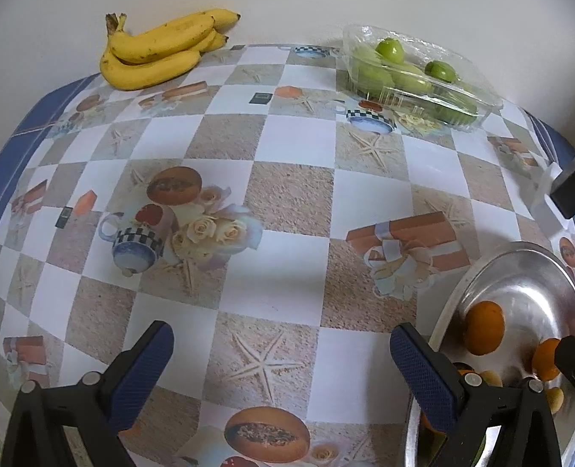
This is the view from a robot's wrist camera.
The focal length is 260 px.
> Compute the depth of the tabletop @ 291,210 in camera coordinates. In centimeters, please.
19.2 centimetres.
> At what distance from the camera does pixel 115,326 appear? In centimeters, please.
15.4 centimetres.
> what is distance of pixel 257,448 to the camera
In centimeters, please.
12.0 centimetres.
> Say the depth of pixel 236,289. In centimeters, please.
16.7 centimetres.
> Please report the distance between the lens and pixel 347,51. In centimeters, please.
23.1 centimetres.
